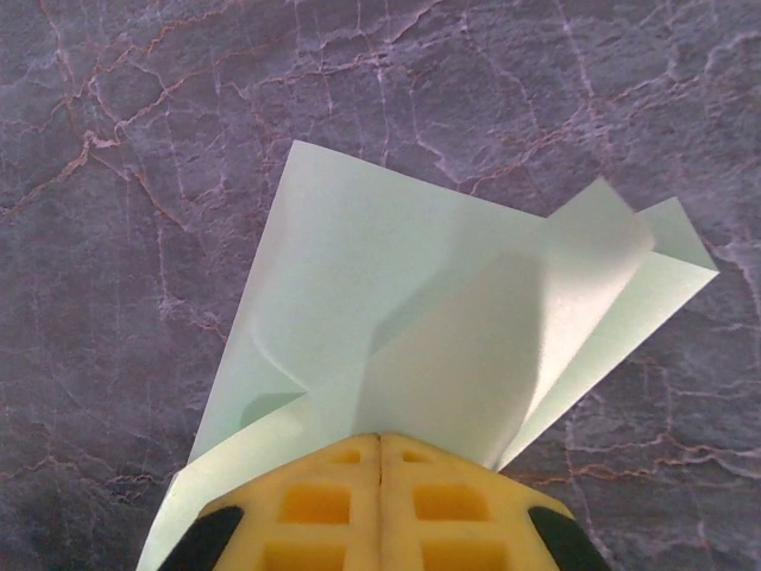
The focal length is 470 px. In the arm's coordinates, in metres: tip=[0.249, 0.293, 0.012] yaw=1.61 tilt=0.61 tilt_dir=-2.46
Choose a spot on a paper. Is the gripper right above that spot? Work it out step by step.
Paper: at (445, 318)
Going straight down, the gripper lands at: (388, 455)
Offset right in the picture ≈ 0.012 m
Offset up in the picture ≈ 0.028 m
Picture right, in the arm's axes = (cos(yaw), sin(yaw)) = (cos(1.61), sin(1.61)) = (-0.039, 0.999)
Picture up, in the arm's axes = (-sin(yaw), cos(yaw)) = (-0.999, -0.039)
Move = offset right × picture right + offset up × picture up = 0.012 × (-0.039, 0.999) + 0.028 × (-0.999, -0.039) = (-0.028, 0.011) m
New position = tip + move = (0.249, 0.293) + (-0.028, 0.011) = (0.221, 0.304) m
Distance to move = √((-0.028)² + 0.011²) = 0.030 m
Lined up (within 0.02 m)? 0.030 ≥ 0.02, so no
